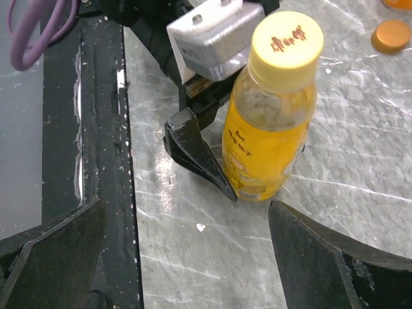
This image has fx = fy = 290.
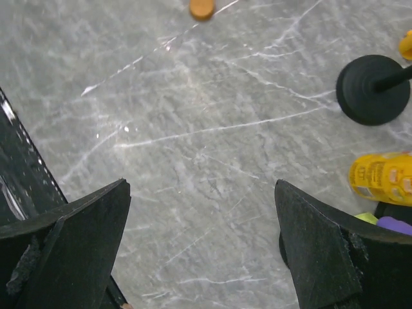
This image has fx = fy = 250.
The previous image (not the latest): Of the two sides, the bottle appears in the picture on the right.
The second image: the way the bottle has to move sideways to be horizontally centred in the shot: left.
